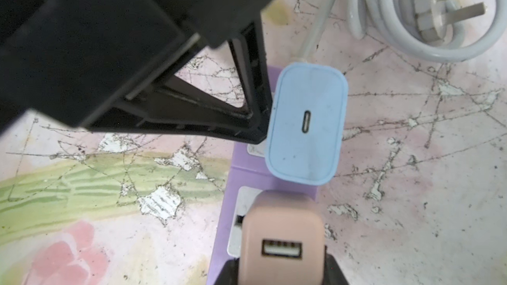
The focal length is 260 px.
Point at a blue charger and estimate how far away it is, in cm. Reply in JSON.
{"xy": [308, 113], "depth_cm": 9.7}
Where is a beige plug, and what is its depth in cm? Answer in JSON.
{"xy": [279, 280], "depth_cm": 7.9}
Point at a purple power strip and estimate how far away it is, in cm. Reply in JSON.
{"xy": [248, 171], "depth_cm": 14.2}
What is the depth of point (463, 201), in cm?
15.9
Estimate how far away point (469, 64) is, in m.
0.169
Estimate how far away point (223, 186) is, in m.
0.172
